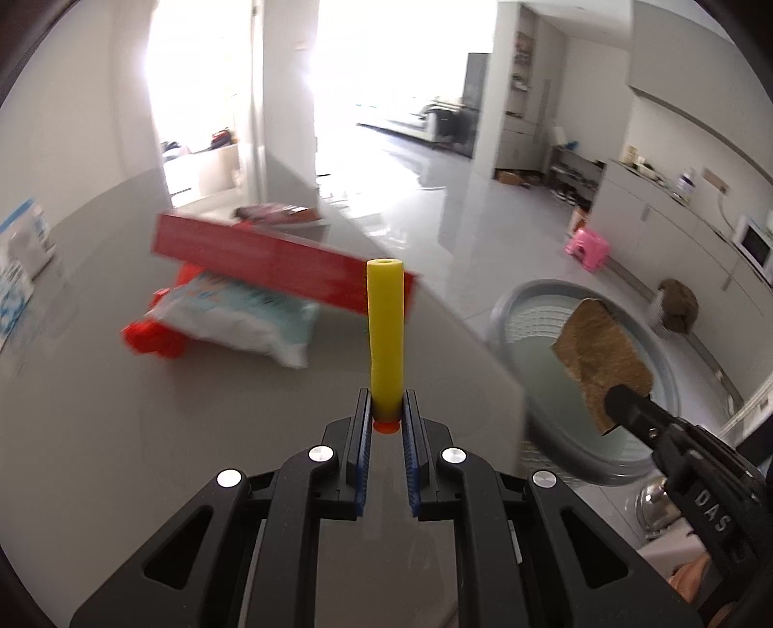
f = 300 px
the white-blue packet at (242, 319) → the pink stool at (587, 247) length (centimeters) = 234
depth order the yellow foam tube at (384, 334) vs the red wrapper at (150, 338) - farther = red wrapper
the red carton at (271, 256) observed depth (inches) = 7
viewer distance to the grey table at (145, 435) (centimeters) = 14
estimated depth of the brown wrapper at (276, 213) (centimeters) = 32
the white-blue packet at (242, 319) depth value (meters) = 0.17
